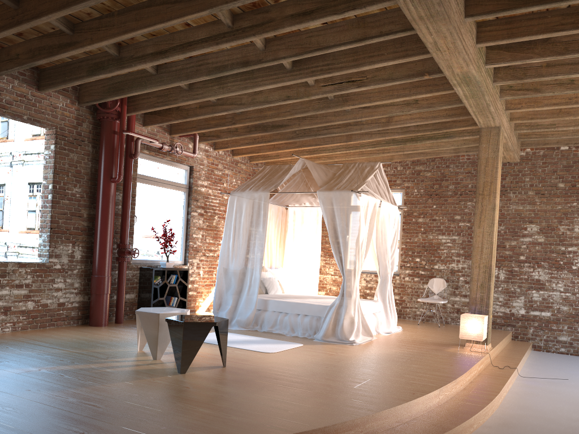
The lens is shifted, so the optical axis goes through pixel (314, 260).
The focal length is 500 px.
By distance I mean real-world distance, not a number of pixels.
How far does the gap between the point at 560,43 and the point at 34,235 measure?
80.2ft

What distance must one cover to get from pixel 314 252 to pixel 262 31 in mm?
4919

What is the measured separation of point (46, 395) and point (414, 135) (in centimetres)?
718

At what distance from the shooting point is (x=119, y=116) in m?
7.09

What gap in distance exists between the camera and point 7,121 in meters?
24.9

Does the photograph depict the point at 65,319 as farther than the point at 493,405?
Yes

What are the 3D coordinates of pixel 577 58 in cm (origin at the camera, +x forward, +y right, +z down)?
(565, 296, -228)

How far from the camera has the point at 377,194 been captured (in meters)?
8.35

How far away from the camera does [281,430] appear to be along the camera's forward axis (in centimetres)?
329

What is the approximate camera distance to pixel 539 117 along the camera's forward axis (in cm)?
743

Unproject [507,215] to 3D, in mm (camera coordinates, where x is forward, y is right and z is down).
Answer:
(9315, 3603, -843)

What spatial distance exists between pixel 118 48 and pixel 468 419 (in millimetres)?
5396

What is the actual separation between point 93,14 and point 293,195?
181 inches

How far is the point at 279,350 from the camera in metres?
6.06

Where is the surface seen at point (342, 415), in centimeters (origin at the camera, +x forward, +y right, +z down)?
(368, 21, 115)

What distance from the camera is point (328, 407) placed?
386 centimetres

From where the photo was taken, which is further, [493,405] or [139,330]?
[139,330]

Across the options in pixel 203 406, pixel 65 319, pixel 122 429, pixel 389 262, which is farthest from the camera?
pixel 389 262

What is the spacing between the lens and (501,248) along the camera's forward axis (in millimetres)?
9344

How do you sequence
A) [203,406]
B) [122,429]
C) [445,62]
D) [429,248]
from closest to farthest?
[122,429] < [203,406] < [445,62] < [429,248]

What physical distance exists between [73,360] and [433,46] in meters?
4.55

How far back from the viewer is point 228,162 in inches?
391
